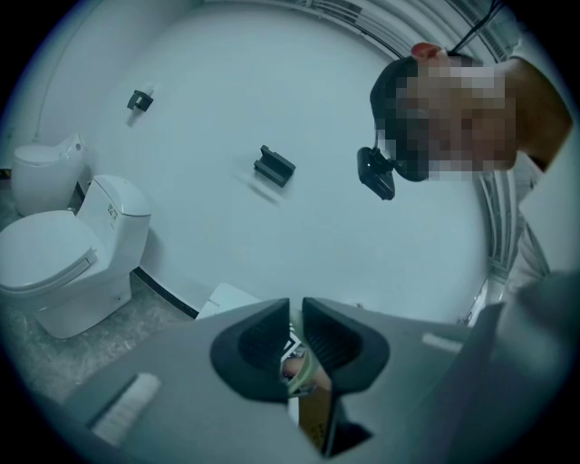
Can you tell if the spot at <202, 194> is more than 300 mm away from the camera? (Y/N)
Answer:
Y
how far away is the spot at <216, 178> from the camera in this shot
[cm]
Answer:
~61.5 cm
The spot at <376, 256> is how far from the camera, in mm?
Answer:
~764 mm
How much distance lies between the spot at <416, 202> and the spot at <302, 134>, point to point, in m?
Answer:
~0.857 m
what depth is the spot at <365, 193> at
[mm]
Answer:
~695 mm
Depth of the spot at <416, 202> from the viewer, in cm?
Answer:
~73.6 cm
